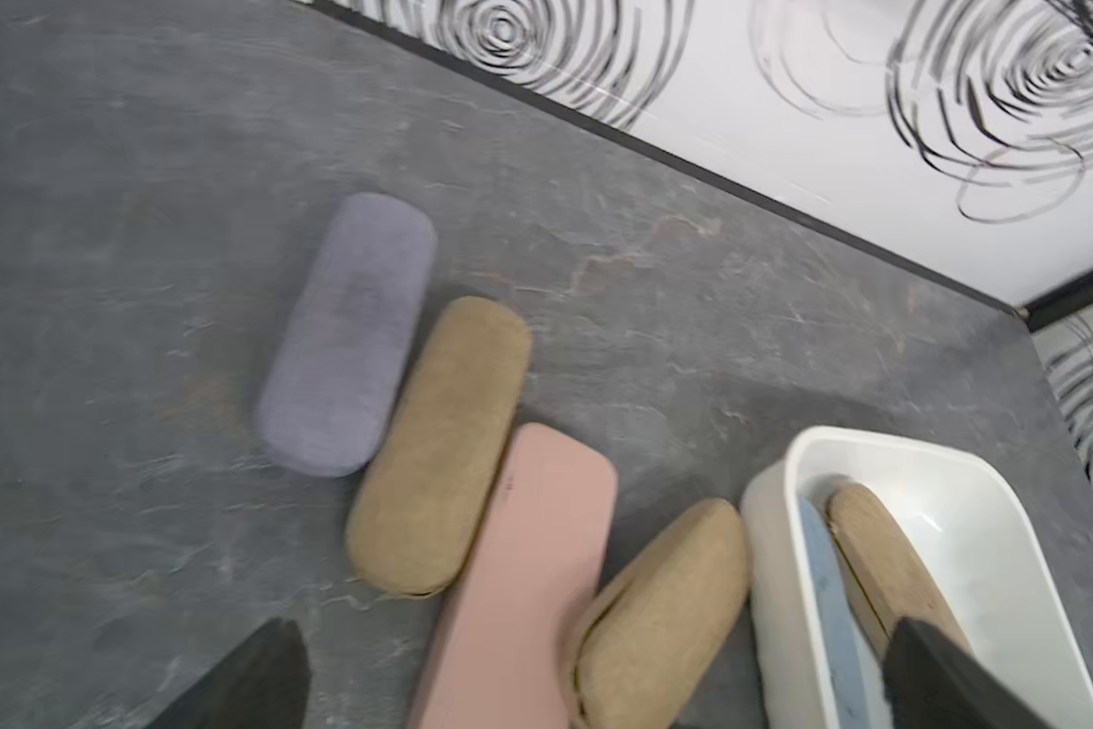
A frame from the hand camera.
> What's the grasp width for the grey case at <338, 364>?
roughly 6.0 cm
> What size is the grey case at <338, 364> along its longest edge?
roughly 15.3 cm
